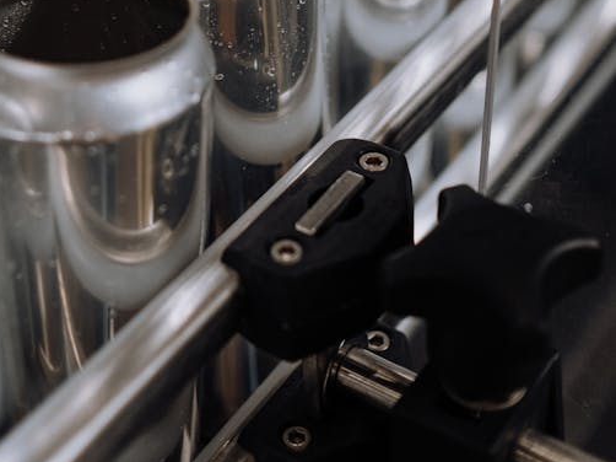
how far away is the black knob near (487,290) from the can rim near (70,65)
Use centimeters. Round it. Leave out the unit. 11
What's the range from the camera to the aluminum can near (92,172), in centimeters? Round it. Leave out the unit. 43
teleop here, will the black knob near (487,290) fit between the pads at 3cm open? No
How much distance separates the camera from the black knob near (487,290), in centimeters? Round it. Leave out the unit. 40
